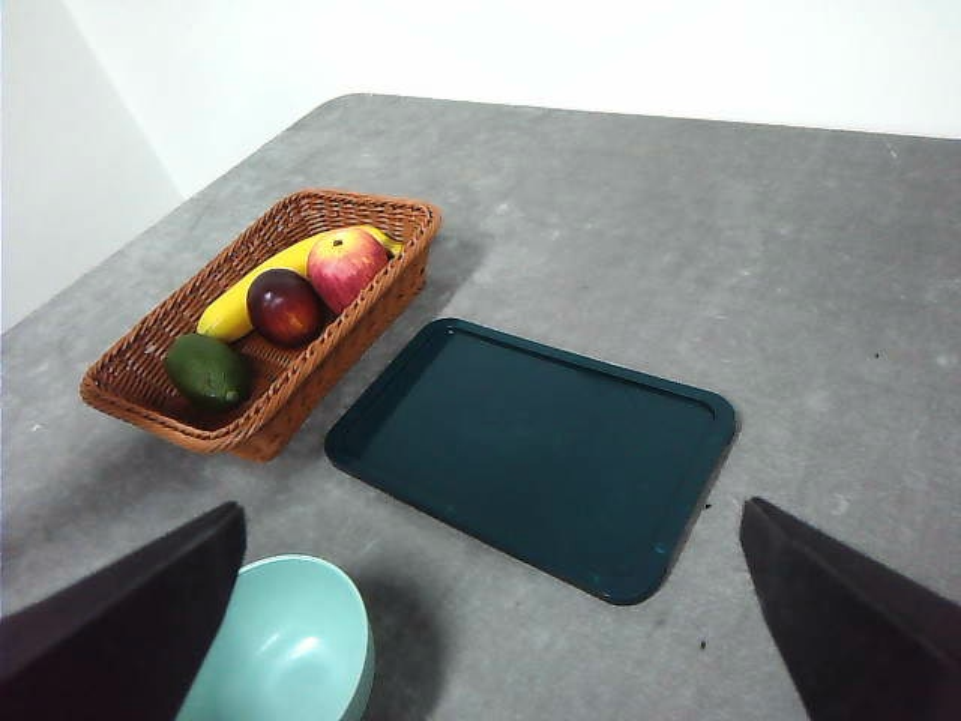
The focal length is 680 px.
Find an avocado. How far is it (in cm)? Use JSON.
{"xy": [210, 370], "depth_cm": 54.5}
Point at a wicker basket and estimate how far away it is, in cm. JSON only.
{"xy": [388, 299], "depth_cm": 58.6}
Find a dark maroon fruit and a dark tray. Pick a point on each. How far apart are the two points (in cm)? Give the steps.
Dark maroon fruit: pixel (284, 307), depth ~ 56.5 cm
Dark tray: pixel (533, 452), depth ~ 47.2 cm
Difference across the image ~ 23.0 cm
Depth difference = 56.5 - 47.2 = 9.3 cm
Straight-line distance = sqrt(difference across the image**2 + depth difference**2) = sqrt(23.0**2 + 9.3**2) = 24.8 cm
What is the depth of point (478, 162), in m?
0.793
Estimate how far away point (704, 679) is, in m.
0.351
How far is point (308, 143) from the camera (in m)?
0.934
